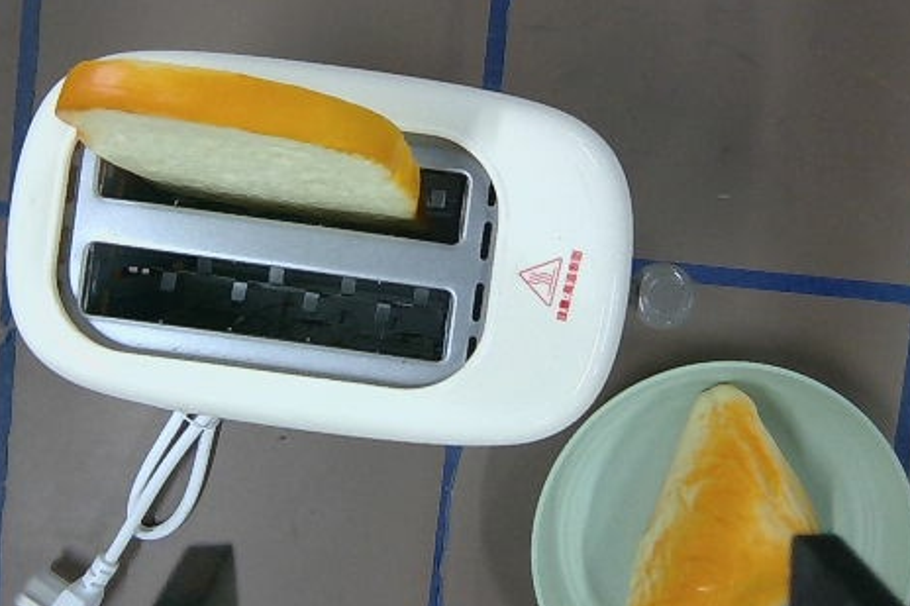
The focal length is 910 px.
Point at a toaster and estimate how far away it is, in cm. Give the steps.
Location: (459, 326)
Endpoints: (10, 209), (626, 286)
Size in the image = √((626 - 10)² + (286 - 209)²) = 621 px
Physical size ≈ 21.8 cm
Depth = focal length × physical size / size in the image = 910 × 21.8 / 621 = 31.9 cm
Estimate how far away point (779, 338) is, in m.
0.484
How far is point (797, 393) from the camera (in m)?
0.470
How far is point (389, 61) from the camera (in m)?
0.476
